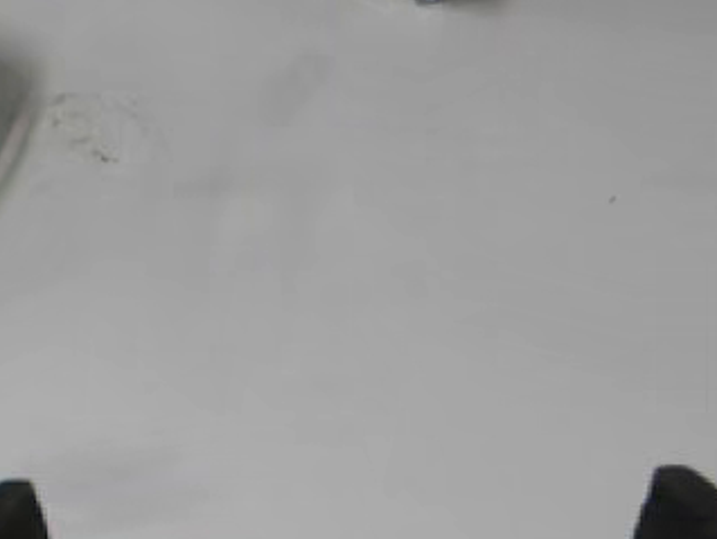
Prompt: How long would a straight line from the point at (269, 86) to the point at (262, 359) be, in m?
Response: About 0.146 m

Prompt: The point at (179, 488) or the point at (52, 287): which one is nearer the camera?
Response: The point at (179, 488)

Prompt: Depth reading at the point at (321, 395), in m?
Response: About 0.377 m

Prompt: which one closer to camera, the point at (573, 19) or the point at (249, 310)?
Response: The point at (249, 310)

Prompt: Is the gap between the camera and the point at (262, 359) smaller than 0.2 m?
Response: No

